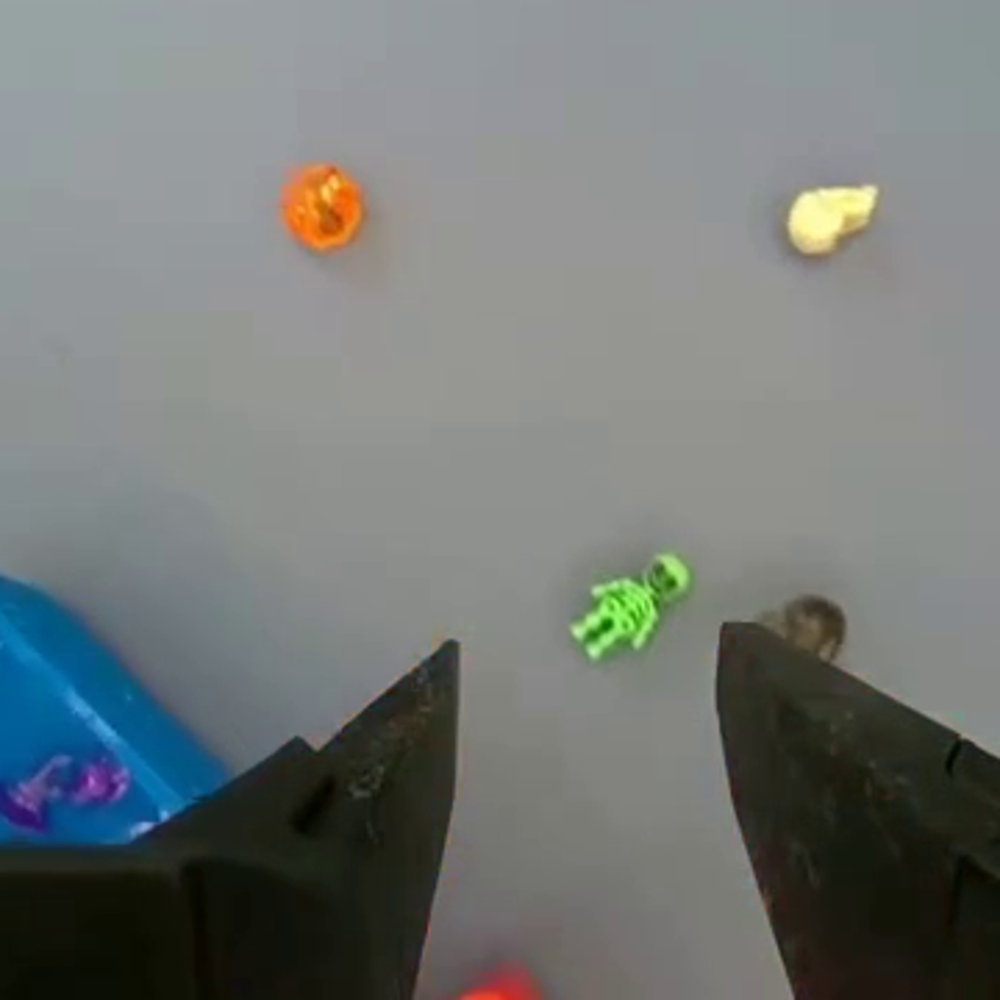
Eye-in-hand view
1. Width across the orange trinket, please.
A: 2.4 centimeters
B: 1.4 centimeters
A
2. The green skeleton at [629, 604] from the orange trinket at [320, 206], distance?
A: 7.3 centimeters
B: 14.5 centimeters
B
